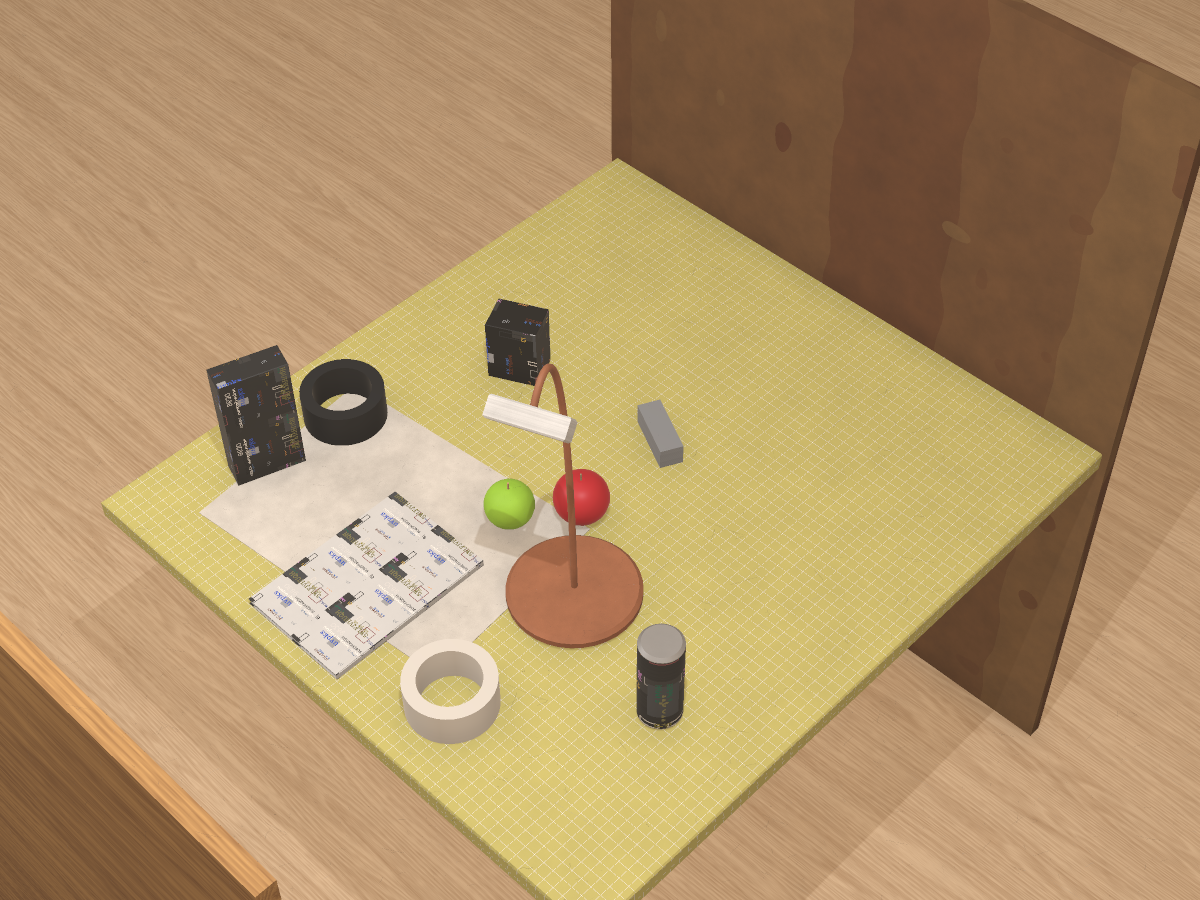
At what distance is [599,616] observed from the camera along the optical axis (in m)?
2.225

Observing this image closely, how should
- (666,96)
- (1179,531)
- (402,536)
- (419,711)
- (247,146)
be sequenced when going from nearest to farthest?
(419,711)
(402,536)
(666,96)
(1179,531)
(247,146)

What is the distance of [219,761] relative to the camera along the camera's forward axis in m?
2.855

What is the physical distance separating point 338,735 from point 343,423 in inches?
26.50

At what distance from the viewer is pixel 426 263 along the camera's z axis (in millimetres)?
3592

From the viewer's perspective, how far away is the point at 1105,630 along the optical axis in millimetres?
3004

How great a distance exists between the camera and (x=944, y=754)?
285.3cm

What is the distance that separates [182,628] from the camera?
119.00 inches

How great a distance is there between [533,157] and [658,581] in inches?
66.89

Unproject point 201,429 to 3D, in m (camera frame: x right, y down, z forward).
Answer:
(-0.692, -0.036, 3.311)

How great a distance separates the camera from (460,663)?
85.52 inches

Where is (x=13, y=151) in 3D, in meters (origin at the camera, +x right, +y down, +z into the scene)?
(-1.176, -0.599, 3.826)

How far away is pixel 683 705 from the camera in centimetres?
214.2

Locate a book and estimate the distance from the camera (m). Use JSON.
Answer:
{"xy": [365, 584], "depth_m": 2.271}

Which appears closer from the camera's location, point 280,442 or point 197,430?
point 280,442

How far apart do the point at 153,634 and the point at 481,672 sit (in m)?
1.039

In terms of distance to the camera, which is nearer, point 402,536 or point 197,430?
point 402,536

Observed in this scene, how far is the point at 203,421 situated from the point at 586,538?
4.044ft
